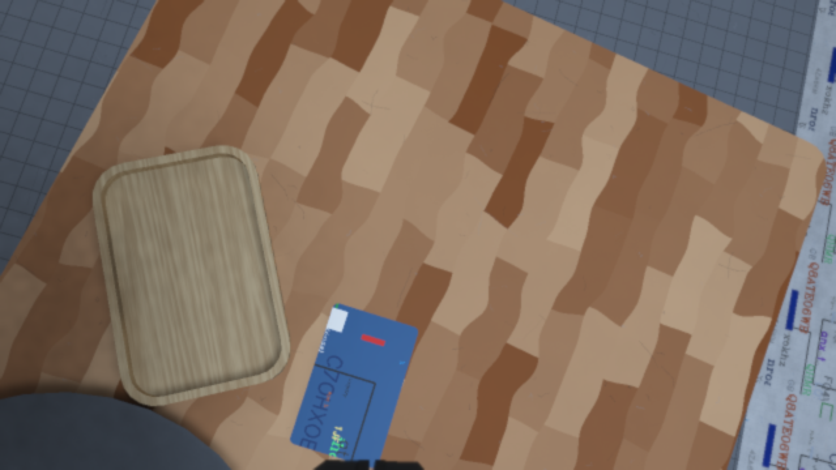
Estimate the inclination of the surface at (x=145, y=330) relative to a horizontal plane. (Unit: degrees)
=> 0°
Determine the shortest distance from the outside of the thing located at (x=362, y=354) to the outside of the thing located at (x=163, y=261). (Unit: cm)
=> 1.5 cm
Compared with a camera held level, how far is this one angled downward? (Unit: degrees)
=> 79°
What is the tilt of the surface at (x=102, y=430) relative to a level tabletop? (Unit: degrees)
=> 18°
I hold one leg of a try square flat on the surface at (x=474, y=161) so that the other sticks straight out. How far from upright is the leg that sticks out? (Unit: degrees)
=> 0°
